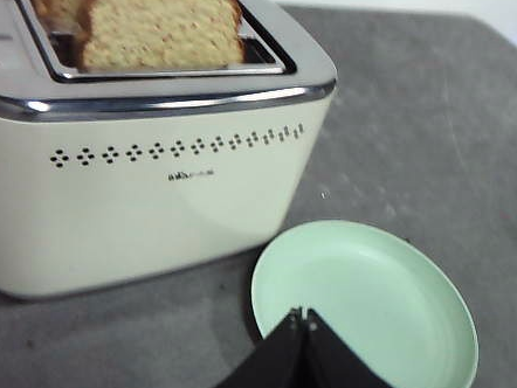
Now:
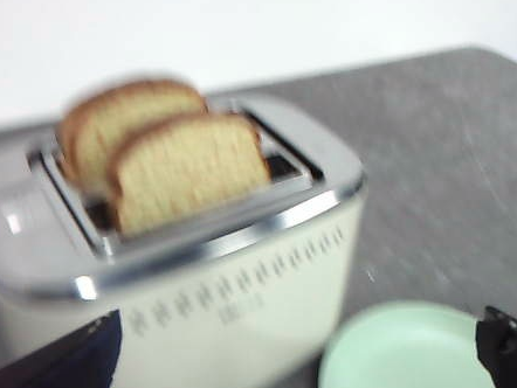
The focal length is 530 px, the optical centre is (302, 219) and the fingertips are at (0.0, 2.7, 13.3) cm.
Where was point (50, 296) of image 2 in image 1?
[1, 106]
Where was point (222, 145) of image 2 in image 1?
[201, 10]
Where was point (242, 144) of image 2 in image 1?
[221, 15]
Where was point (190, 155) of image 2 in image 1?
[167, 11]
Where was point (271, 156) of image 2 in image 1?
[248, 38]
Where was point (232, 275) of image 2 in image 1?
[187, 137]
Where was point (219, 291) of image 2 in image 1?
[172, 150]
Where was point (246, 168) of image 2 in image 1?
[220, 40]
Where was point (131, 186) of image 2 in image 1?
[101, 25]
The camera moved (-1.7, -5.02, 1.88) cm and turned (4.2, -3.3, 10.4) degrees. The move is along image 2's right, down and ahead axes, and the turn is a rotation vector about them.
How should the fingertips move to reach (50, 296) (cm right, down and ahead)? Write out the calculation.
In image 1: (1, 106)
Lens distortion: small
With the camera's turn undone = (1, 106) rotated by (-4.2, 3.3, -10.4) degrees = (31, 200)
Parallax in y = 200 - 296 = -96 px
Pixels from centre = 200 - 219 = -19 px
Depth = (focal length * move down - pixels from centre * move ahead) / parallax = (530 * (-5.02) - (-19) * 1.88) / (-96) = (-2660.6 - (-35.72)) / (-96) = -2624.88 / (-96) = 27.3 cm
Right of the camera = (x - centre x) * depth / focal length = (50 - 302) * 27.3 / 530 = -13.0 cm
Down from the camera = (y - centre y) * depth / focal length = (296 - 219) * 27.3 / 530 = 4.0 cm
From the fingertips = (right, down, depth) - fingertips = (-13.0, 4.0, 27.3) - (0.0, 2.7, 13.3) = (-13.0, 1.3, 14.0) cm
Between the fingers? no
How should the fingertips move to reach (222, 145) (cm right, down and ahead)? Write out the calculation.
In image 1: (201, 10)
Lens distortion: small
With the camera's turn undone = (201, 10) rotated by (-4.2, 3.3, -10.4) degrees = (203, 73)
Parallax in y = 73 - 145 = -72 px
Pixels from centre = 73 - 219 = -146 px
Depth = (focal length * move down - pixels from centre * move ahead) / parallax = (530 * (-5.02) - (-146) * 1.88) / (-72) = (-2660.6 - (-274.48)) / (-72) = -2386.12 / (-72) = 33.1 cm
Right of the camera = (x - centre x) * depth / focal length = (222 - 302) * 33.1 / 530 = -5.0 cm
Down from the camera = (y - centre y) * depth / focal length = (145 - 219) * 33.1 / 530 = -4.6 cm
From the fingertips = (right, down, depth) - fingertips = (-5.0, -4.6, 33.1) - (0.0, 2.7, 13.3) = (-5.0, -7.3, 19.8) cm
Between the fingers? no
